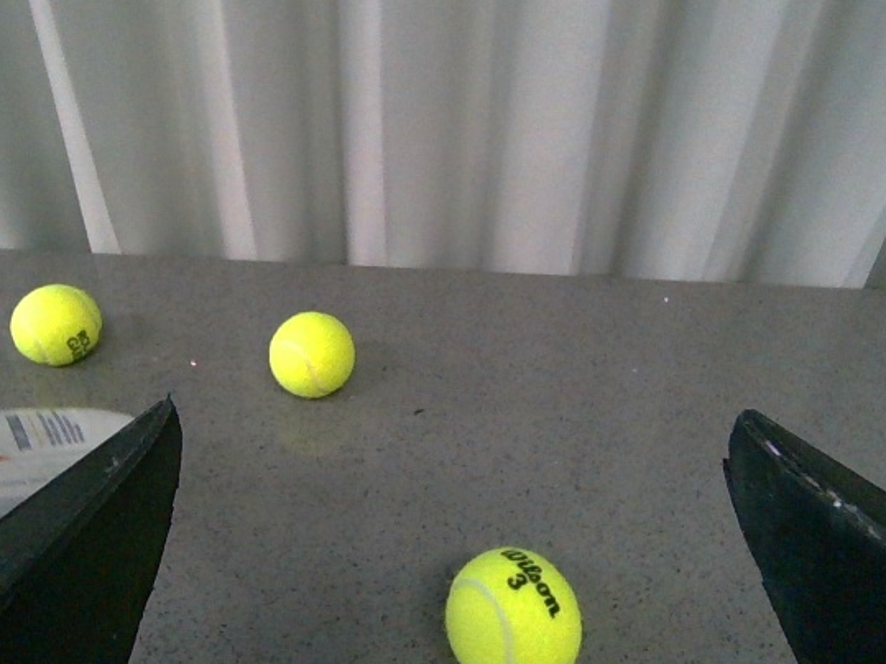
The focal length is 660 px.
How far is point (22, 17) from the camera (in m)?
0.610
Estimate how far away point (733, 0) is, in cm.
56.5
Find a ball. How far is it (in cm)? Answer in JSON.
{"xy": [512, 610], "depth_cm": 30.1}
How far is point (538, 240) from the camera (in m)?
0.698
